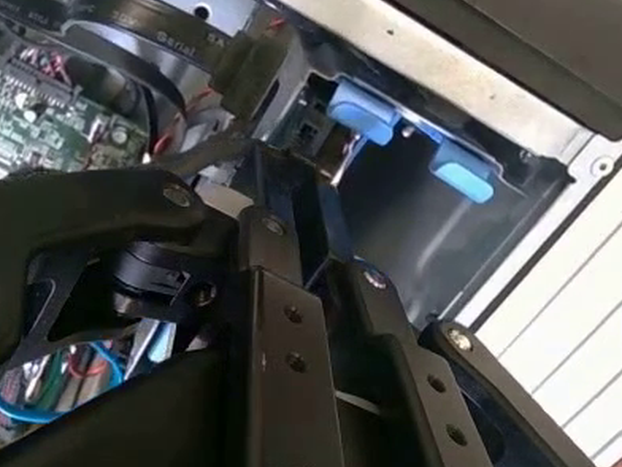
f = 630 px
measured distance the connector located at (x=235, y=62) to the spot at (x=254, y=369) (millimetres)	53
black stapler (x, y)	Not in view.
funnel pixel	Not in the image.
